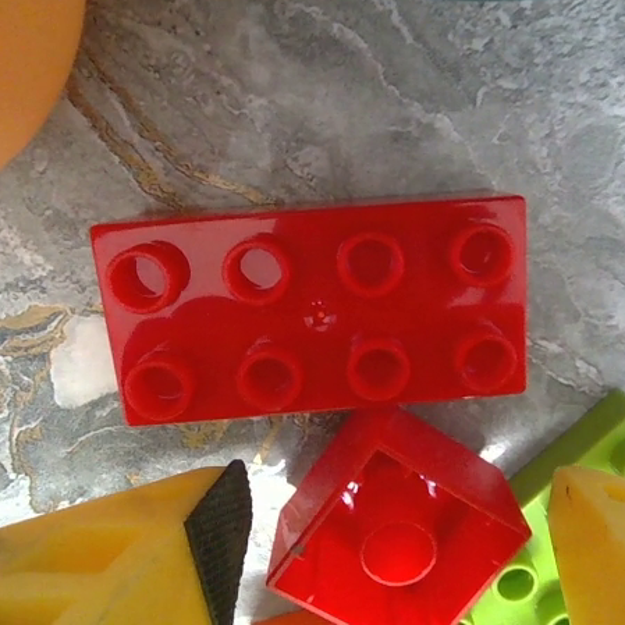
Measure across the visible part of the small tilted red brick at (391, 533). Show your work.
Physical span ≈ 3.6 cm
Edges: (307, 477), (482, 594)
Span in the image = √((482 − 307)² + (594 − 477)²) = 211 px
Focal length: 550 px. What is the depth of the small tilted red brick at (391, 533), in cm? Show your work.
Distance from the camera = focal length × physical span / span in the image = 550 × 3.6 / 211 = 9.4 cm
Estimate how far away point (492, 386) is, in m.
0.084
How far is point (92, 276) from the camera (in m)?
0.097
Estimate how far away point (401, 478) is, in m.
0.087
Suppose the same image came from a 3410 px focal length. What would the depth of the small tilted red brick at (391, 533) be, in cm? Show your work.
Distance from the camera = focal length × physical span / span in the image = 3410 × 3.6 / 211 = 58.2 cm
